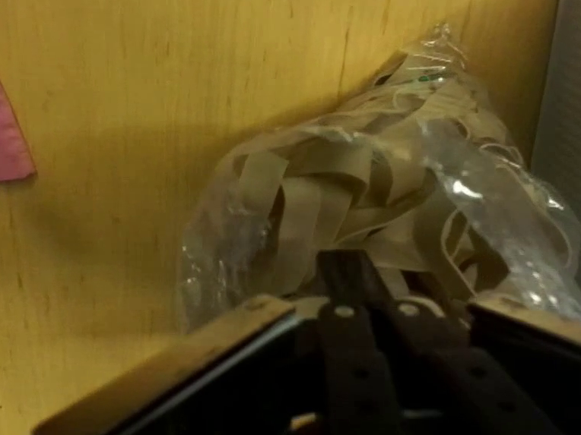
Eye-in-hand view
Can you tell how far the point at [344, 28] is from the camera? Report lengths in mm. about 316 millimetres
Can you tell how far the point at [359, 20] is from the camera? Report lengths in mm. about 314 millimetres
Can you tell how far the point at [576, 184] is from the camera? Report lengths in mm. about 302 millimetres
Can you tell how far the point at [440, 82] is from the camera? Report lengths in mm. about 292 millimetres
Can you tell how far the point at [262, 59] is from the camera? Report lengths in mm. about 322 millimetres
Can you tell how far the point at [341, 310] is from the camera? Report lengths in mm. about 132 millimetres
